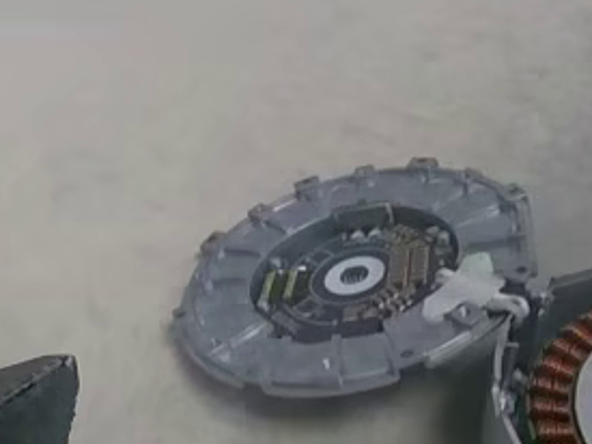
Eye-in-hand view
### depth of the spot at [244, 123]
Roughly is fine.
Maybe 0.30 m.

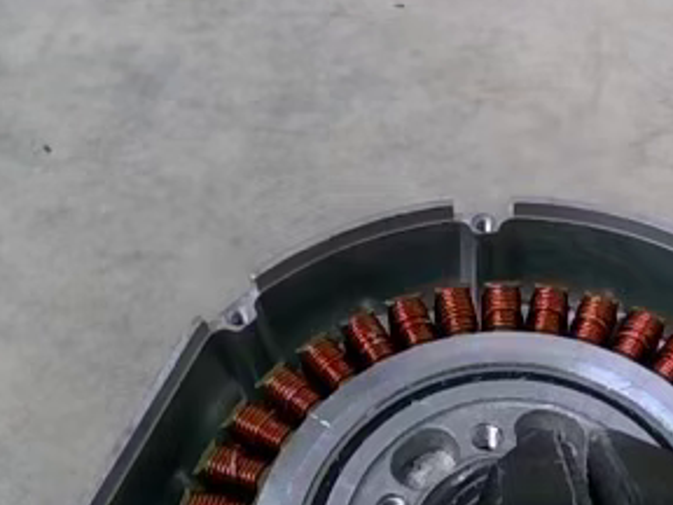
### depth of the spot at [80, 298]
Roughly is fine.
Maybe 0.16 m.

